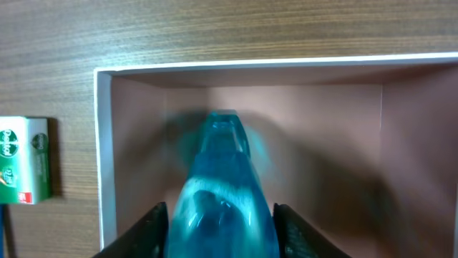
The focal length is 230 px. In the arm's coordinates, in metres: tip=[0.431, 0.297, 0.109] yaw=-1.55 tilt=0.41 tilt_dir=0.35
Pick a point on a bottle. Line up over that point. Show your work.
Bottle: at (222, 226)
Spot straight below the gripper: (226, 213)
Offset right in the image ≈ 0.004 m
Offset up in the image ≈ 0.009 m (measured in the arm's xy plane; from this camera angle, the point appears below the landing spot)
Image right, in the arm's axes = (cos(yaw), sin(yaw)) = (cos(-1.55), sin(-1.55)) = (0.021, -1.000)
Image up, in the arm's axes = (-sin(yaw), cos(yaw)) = (1.000, 0.021)
Move = offset right · image right + offset up · image up = 0.004 · (0.021, -1.000) + 0.009 · (1.000, 0.021) = (0.009, -0.004) m
New position = tip + move = (0.431, 0.297) + (0.009, -0.004) = (0.440, 0.293) m
Distance to move = √(0.009² + (-0.004)²) = 0.010 m
Already lined up (within 0.02 m)? 0.010 < 0.02, so yes
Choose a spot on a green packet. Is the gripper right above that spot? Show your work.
Green packet: at (24, 142)
Spot straight below the gripper: (226, 213)
Offset right in the image ≈ -0.210 m
Offset up in the image ≈ 0.015 m
Image right, in the arm's axes = (cos(yaw), sin(yaw)) = (cos(-1.55), sin(-1.55)) = (0.021, -1.000)
Image up, in the arm's axes = (-sin(yaw), cos(yaw)) = (1.000, 0.021)
Move = offset right · image right + offset up · image up = -0.210 · (0.021, -1.000) + 0.015 · (1.000, 0.021) = (0.011, 0.210) m
New position = tip + move = (0.431, 0.297) + (0.011, 0.210) = (0.442, 0.507) m
Distance to move = √(0.011² + 0.210²) = 0.210 m
Lined up (within 0.02 m)? 0.210 ≥ 0.02, so no
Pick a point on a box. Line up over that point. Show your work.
Box: at (348, 117)
Spot straight below the gripper: (226, 213)
Offset right in the image ≈ 0.088 m
Offset up in the image ≈ 0.039 m
Image right, in the arm's axes = (cos(yaw), sin(yaw)) = (cos(-1.55), sin(-1.55)) = (0.021, -1.000)
Image up, in the arm's axes = (-sin(yaw), cos(yaw)) = (1.000, 0.021)
Move = offset right · image right + offset up · image up = 0.088 · (0.021, -1.000) + 0.039 · (1.000, 0.021) = (0.041, -0.087) m
New position = tip + move = (0.431, 0.297) + (0.041, -0.087) = (0.472, 0.210) m
Distance to move = √(0.041² + (-0.087)²) = 0.096 m
Already lined up (within 0.02 m)? 0.096 ≥ 0.02, so no
